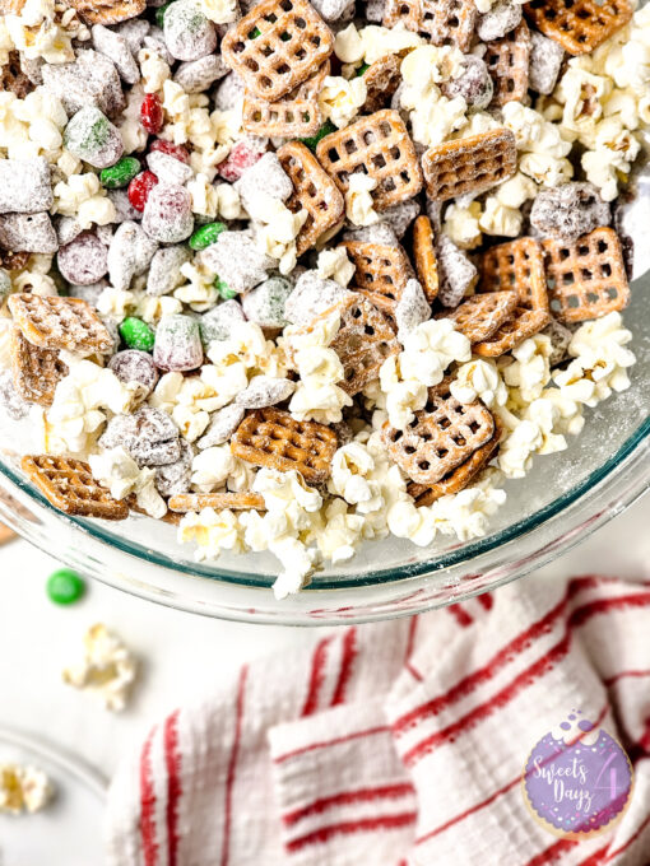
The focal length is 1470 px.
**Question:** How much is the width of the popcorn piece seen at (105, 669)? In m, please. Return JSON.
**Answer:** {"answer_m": 0.022}

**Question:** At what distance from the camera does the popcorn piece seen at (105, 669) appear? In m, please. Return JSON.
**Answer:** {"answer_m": 0.450}

